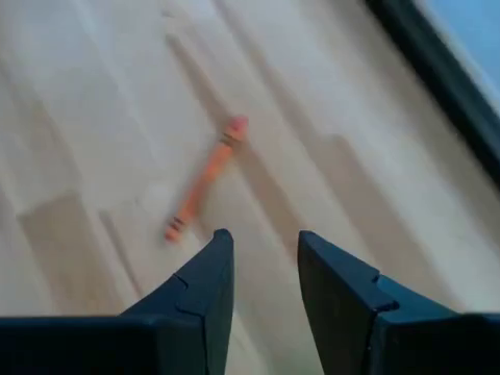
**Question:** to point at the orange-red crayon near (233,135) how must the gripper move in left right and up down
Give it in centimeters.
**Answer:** 1.4 to the left; 1.0 up

